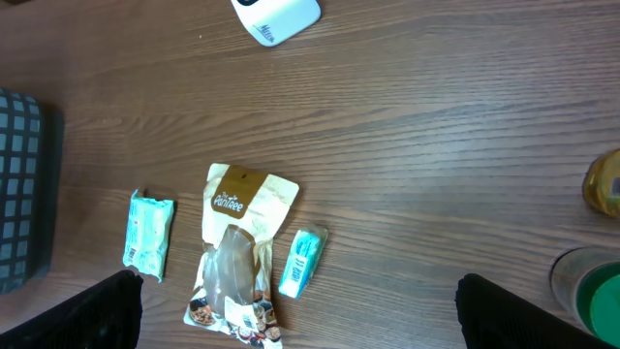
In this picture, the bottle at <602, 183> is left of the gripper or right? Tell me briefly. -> In the photo, the bottle at <602, 183> is found to the right of the gripper.
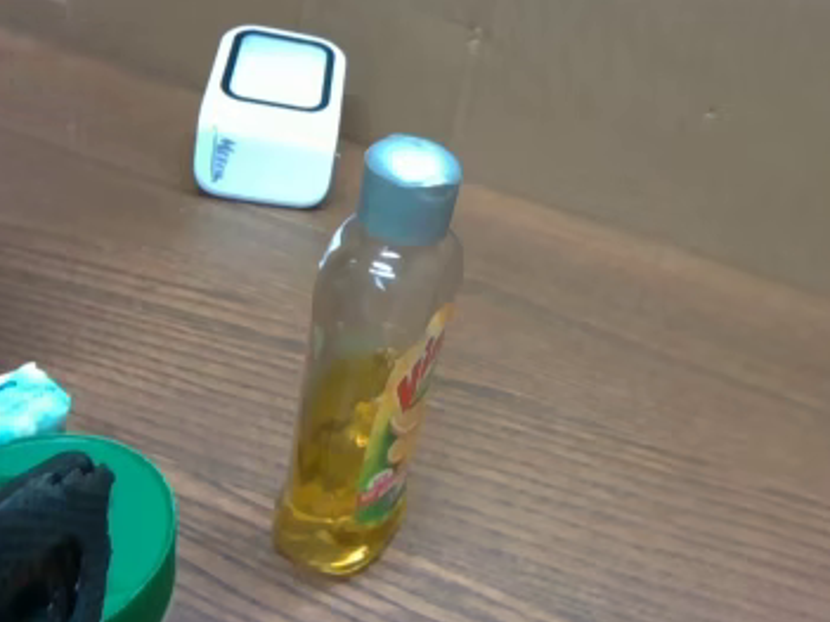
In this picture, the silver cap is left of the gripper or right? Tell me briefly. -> In the photo, the silver cap is found to the left of the gripper.
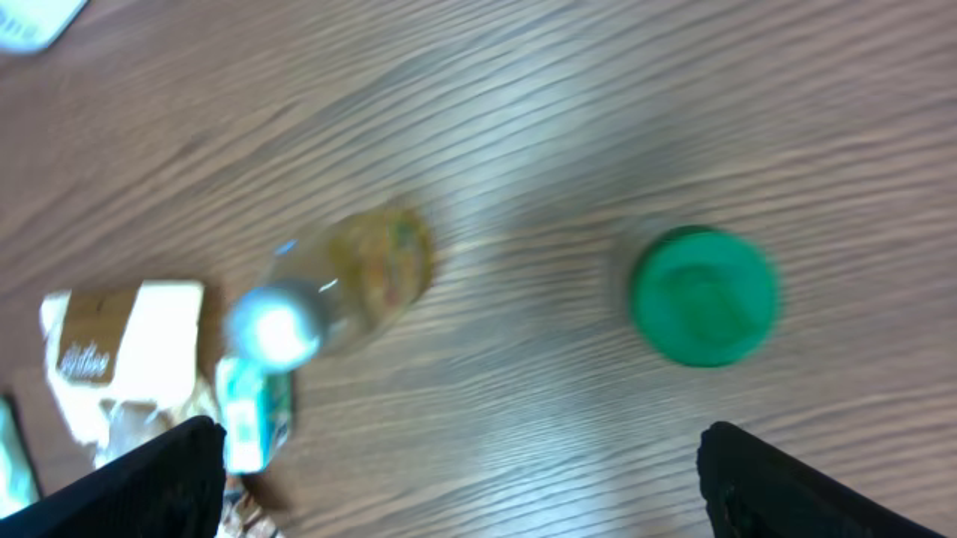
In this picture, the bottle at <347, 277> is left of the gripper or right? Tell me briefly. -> In the photo, the bottle at <347, 277> is found to the left of the gripper.
